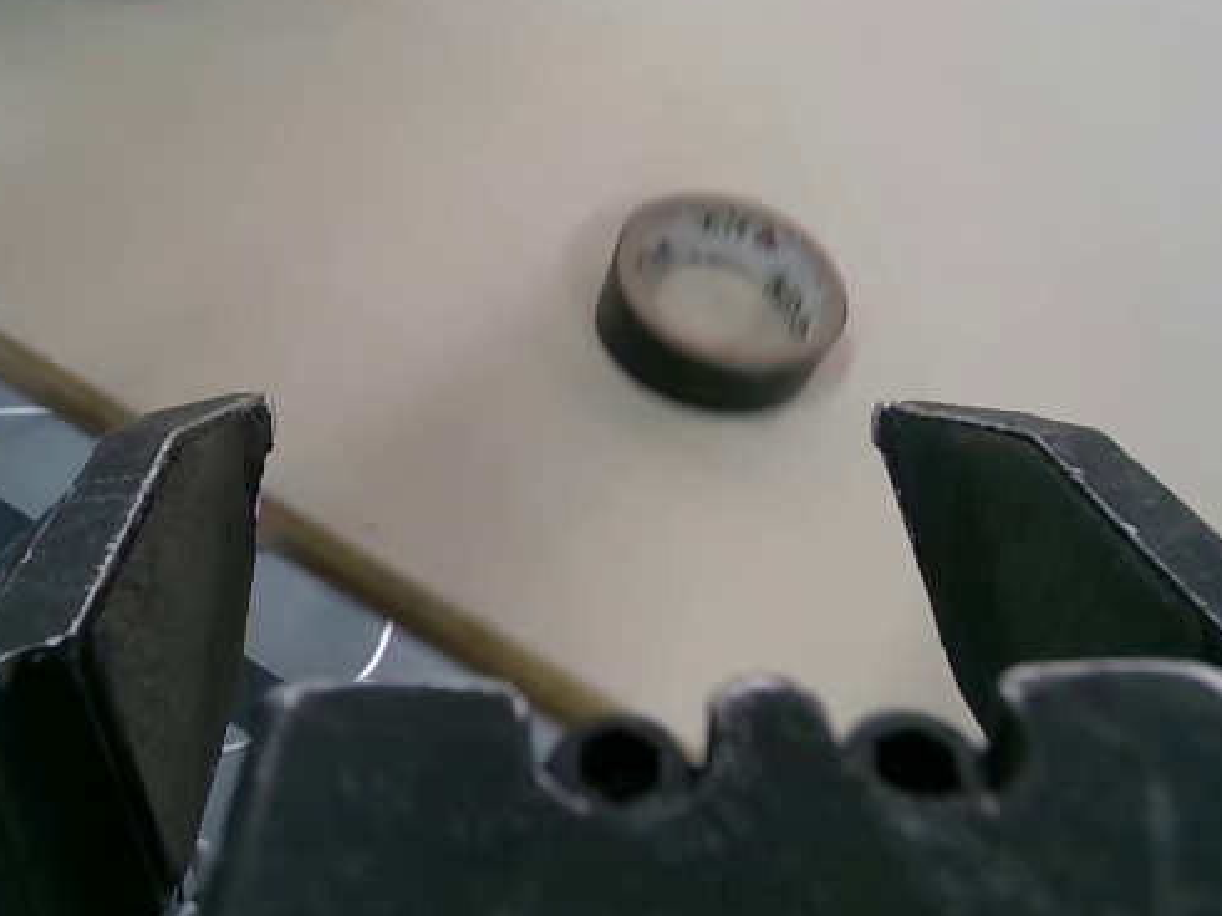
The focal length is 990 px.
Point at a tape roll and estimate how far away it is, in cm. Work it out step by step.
Pixel: (725, 302)
Edges: (611, 267), (835, 342)
Span in the image = √((835 - 611)² + (342 - 267)²) = 236 px
Real span ≈ 5.1 cm
Distance from the camera = focal length · real span / span in the image = 990 · 5.1 / 236 = 21.4 cm
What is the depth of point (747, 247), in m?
0.227
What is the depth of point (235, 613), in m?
0.085
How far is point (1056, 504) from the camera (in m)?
0.072
